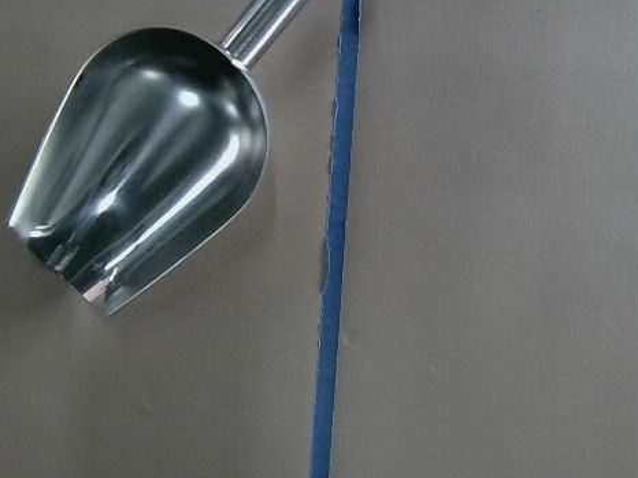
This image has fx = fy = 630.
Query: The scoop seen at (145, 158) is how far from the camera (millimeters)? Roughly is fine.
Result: 301 mm
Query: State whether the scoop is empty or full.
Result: Empty
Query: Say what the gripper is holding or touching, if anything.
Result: No gripper is visible in the photo, and nothing is seen being held.
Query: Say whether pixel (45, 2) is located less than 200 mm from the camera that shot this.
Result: no
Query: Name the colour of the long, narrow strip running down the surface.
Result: The strip is blue.
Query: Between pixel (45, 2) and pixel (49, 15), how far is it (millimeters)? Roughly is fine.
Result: 7 mm
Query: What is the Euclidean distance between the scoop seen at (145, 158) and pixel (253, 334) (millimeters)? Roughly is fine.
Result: 108 mm
